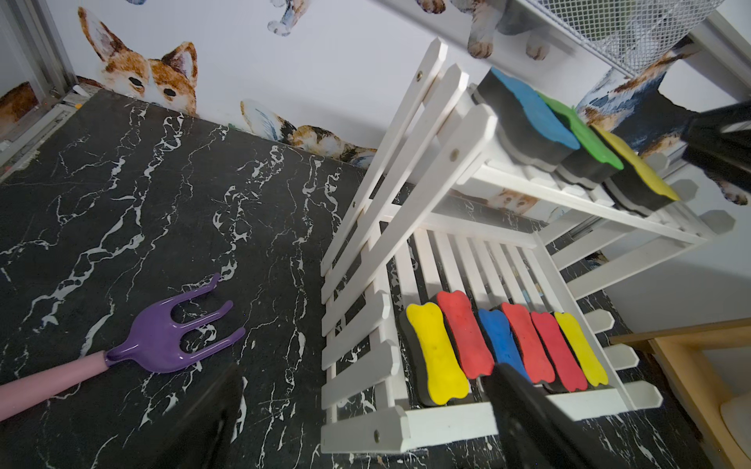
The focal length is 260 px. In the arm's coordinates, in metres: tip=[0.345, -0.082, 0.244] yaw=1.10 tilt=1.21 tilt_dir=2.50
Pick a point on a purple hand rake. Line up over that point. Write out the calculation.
Purple hand rake: pixel (179, 332)
Going straight down, the gripper lands at: (273, 433)
Error right in the picture ≈ -0.112 m
Error up in the picture ≈ 0.075 m
Picture right, in the arm's axes = (cos(yaw), sin(yaw)) = (cos(1.10), sin(1.10)) = (0.454, 0.891)
Picture up, in the arm's axes = (-sin(yaw), cos(yaw)) = (-0.891, 0.454)
Move = error right · picture right + error up · picture up = -0.112 · (0.454, 0.891) + 0.075 · (-0.891, 0.454) = (-0.118, -0.066) m
Target = tip + move = (0.345, -0.082) + (-0.118, -0.066) = (0.227, -0.148) m
Length of the move = √((-0.118)² + (-0.066)²) = 0.135 m
Lined up before moving (within 0.02 m)? 0.135 ≥ 0.02, so no
